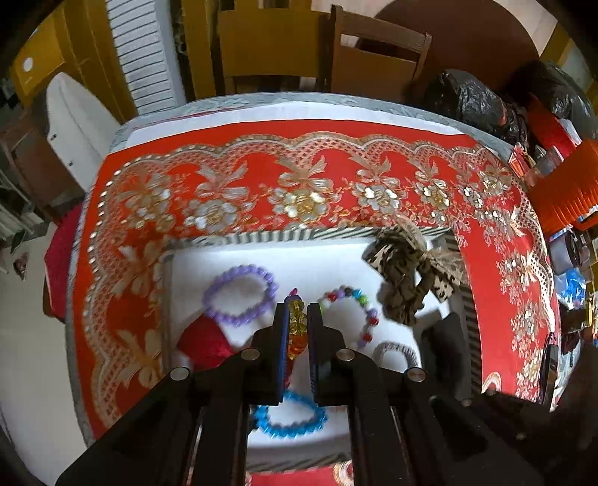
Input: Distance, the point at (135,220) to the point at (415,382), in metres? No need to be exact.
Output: ~0.32 m
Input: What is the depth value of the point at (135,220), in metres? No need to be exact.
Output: ~0.24 m
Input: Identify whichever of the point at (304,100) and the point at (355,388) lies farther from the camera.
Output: the point at (304,100)
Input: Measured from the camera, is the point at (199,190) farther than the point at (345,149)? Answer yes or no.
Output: no
